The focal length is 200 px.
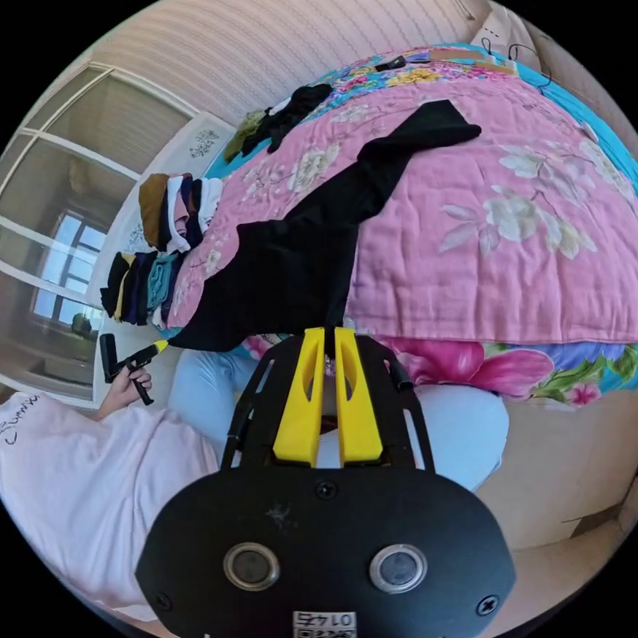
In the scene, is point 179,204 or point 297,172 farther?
point 179,204

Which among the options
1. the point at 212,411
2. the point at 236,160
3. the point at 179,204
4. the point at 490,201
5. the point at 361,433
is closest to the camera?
the point at 361,433

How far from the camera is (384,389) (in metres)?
0.077

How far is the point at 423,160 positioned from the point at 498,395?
0.366 meters

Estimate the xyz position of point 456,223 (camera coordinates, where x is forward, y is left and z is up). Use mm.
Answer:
(204, -169, 121)

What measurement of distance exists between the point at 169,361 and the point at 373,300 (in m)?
1.562

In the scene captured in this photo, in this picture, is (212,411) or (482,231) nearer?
(482,231)

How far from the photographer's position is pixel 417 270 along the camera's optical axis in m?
0.222

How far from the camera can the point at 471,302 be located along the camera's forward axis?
18.5cm

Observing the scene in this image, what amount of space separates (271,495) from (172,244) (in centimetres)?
96.2

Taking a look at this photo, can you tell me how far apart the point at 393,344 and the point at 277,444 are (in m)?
0.205

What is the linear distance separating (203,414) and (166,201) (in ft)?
2.622

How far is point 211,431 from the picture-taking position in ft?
1.276

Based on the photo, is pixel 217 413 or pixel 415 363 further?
pixel 217 413

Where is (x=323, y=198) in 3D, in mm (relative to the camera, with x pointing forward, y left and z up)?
(339, -5, 219)

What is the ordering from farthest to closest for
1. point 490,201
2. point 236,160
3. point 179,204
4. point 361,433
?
1. point 236,160
2. point 179,204
3. point 490,201
4. point 361,433

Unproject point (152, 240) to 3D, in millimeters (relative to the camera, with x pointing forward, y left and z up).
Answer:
(687, 728, 348)

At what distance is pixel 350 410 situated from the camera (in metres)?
0.070

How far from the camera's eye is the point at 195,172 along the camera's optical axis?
1221 millimetres

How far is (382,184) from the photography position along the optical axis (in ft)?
0.895

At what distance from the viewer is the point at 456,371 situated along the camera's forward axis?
0.196 meters

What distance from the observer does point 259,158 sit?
0.687 m

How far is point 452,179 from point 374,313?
23.5 centimetres
